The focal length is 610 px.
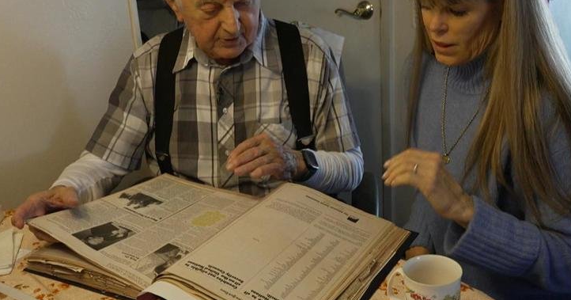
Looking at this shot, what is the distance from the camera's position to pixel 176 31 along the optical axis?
154cm

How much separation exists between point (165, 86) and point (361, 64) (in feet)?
3.20

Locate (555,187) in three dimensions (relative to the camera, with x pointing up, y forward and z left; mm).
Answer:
(-63, 998, -450)

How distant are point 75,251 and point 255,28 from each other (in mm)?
656

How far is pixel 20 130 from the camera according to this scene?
1542 mm

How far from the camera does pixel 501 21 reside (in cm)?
106

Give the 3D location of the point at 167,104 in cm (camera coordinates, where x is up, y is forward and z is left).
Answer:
(11, 148, 28)

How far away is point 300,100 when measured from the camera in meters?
1.46

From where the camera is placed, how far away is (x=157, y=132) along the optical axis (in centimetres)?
150

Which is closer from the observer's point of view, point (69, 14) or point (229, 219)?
point (229, 219)

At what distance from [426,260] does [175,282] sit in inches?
14.4

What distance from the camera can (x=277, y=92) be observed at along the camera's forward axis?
4.84 ft

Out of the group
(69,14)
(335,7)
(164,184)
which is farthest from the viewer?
(335,7)

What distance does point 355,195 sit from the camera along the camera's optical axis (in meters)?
1.61

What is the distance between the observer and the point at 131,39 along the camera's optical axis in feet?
5.63

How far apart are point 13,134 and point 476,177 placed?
1.11 metres

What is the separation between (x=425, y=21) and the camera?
3.67ft

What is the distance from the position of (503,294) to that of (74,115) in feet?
3.77

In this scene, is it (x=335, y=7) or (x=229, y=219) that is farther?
(x=335, y=7)

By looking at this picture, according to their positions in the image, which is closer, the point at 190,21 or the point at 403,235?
the point at 403,235

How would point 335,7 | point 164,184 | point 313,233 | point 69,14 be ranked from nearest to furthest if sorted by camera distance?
point 313,233 < point 164,184 < point 69,14 < point 335,7

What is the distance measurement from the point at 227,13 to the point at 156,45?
0.85 ft

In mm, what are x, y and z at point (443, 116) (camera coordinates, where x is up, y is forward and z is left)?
(70, 1269, -334)
